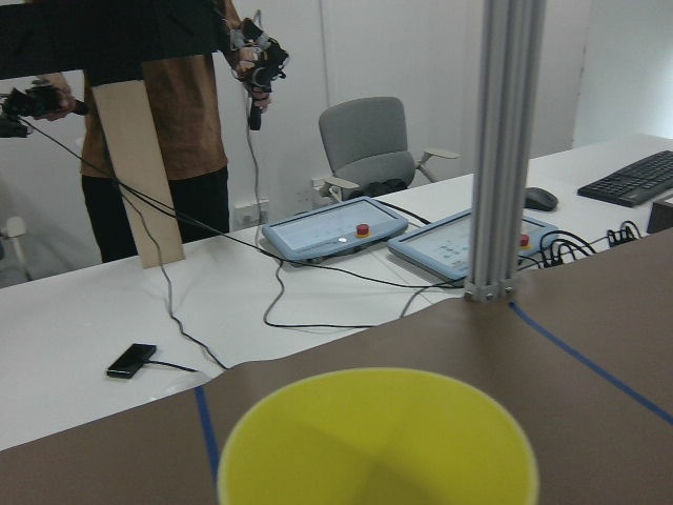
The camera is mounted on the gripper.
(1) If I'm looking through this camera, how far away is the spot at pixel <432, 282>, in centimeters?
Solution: Approx. 92.0 centimeters
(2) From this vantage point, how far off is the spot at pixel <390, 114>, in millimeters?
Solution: Approx. 2030 millimeters
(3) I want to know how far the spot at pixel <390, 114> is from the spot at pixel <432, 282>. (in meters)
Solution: Approx. 1.280 meters
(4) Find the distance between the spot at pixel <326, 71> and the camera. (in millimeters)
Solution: Approx. 2353 millimeters
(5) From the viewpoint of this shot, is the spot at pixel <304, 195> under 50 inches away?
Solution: No
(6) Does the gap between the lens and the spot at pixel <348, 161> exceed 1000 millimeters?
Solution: Yes
